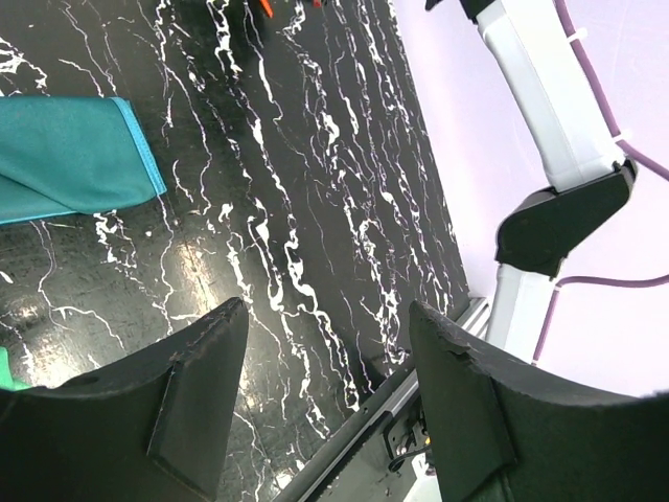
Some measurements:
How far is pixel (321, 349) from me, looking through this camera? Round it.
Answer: Approximately 19 inches.
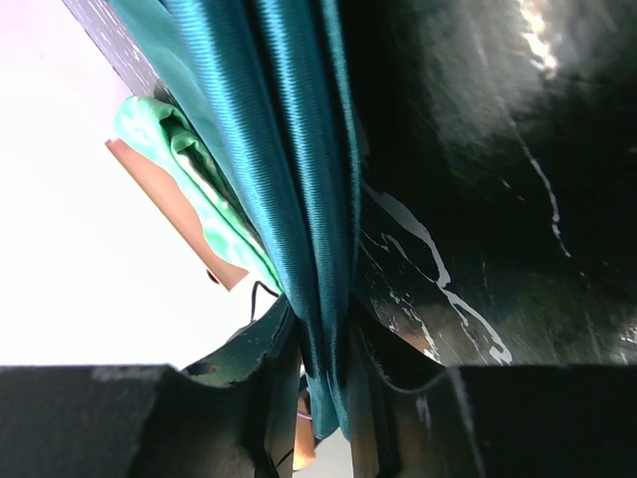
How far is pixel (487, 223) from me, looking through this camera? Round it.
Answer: Approximately 3 inches.
